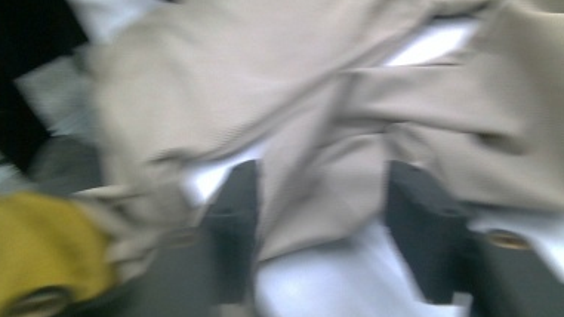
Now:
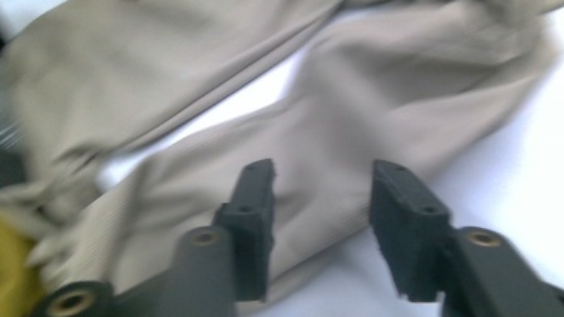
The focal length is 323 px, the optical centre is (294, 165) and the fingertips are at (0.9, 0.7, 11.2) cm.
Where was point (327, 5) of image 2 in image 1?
[415, 17]
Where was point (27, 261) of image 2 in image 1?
[106, 257]
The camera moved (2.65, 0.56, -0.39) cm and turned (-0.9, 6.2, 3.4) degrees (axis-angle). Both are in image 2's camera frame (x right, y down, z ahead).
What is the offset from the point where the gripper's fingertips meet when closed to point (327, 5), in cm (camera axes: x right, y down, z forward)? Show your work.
Match in image 1: (415, 17)
Lens distortion: small
Corrected for the turn = (415, 17) rotated by (0.9, -6.2, -3.4) degrees = (369, 10)
Parallax in x = 369 - 327 = 42 px
Pixels from centre = 369 - 294 = 75 px
Depth = (focal length × move right - pixels from centre × move ahead) / parallax = (323 × 2.65 - 75 × (-0.39)) / 42 = (855.95 - (-29.25)) / 42 = 885.2 / 42 = 21.1 cm
Right of the camera = (x - centre x) × depth / focal length = (327 - 294) × 21.1 / 323 = 2.2 cm
Down from the camera = (y - centre y) × depth / focal length = (5 - 165) × 21.1 / 323 = -10.5 cm
From the fingertips = (right, down, depth) - fingertips = (2.2, -10.5, 21.1) - (0.9, 0.7, 11.2) = (1.3, -11.2, 9.9) cm
Between the fingers? no
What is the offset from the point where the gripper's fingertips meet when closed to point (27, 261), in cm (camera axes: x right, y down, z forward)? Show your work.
Match in image 1: (106, 257)
Lens distortion: small
Corrected for the turn = (106, 257) rotated by (0.9, -6.2, -3.4) degrees = (63, 271)
Parallax in x = 63 - 27 = 36 px
Pixels from centre = 63 - 294 = -231 px
Depth = (focal length × move right - pixels from centre × move ahead) / parallax = (323 × 2.65 - (-231) × (-0.39)) / 36 = (855.95 - 90.09) / 36 = 765.86 / 36 = 21.3 cm
Right of the camera ≈ -17.8 cm
Down from the camera ≈ 6.4 cm
From the fingertips = (right, down, depth) - fingertips = (-17.8, 6.4, 21.3) - (0.9, 0.7, 11.2) = (-18.7, 5.7, 10.1) cm
Between the fingers? no
